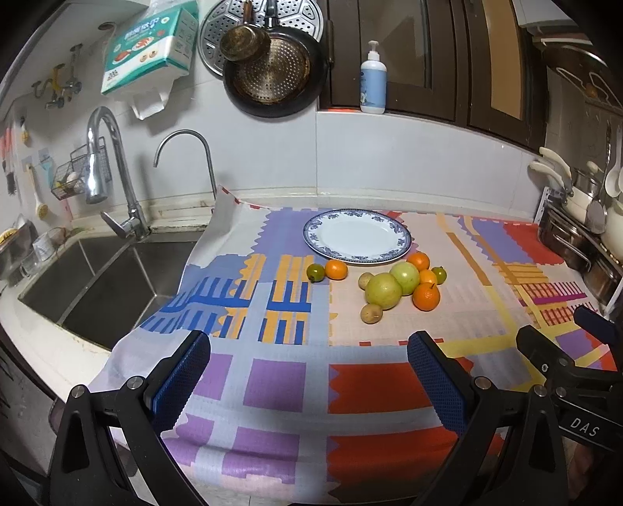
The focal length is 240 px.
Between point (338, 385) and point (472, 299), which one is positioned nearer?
point (338, 385)

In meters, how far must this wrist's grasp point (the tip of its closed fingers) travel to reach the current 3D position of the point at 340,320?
0.185

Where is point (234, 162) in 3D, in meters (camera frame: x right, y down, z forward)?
(-0.184, -0.250, 0.532)

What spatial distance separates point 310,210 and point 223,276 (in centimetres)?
28.0

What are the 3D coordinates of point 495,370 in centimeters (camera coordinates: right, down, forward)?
(23.7, 13.5, 21.3)

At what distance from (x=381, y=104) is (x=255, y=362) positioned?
554mm

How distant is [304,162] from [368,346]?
1.414ft

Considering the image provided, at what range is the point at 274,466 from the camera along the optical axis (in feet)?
0.489

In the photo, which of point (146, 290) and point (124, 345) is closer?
point (124, 345)

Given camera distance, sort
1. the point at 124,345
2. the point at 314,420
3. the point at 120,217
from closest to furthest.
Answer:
the point at 314,420, the point at 124,345, the point at 120,217

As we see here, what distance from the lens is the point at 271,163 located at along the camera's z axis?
1.741ft

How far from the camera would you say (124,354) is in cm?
24.6

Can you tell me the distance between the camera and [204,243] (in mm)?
465

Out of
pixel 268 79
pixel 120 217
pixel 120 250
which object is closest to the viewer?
pixel 268 79

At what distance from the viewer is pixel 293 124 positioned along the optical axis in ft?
1.546

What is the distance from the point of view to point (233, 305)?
1.088ft

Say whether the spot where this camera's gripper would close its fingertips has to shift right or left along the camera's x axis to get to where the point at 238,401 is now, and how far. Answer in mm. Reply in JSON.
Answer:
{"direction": "left", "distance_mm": 74}

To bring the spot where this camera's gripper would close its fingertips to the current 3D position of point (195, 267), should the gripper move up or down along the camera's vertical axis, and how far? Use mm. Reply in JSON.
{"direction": "up", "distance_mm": 29}

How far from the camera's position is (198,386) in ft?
0.733

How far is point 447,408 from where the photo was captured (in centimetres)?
6.3

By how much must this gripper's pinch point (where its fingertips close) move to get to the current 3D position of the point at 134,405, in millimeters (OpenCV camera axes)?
(-54, 9, -81)

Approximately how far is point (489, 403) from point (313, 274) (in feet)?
1.035

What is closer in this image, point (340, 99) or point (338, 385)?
point (338, 385)

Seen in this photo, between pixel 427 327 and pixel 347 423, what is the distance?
169 millimetres

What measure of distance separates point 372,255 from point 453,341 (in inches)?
8.29

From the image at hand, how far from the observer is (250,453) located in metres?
0.164

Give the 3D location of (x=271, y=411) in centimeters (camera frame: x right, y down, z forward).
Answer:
(-3.7, 14.7, 20.6)
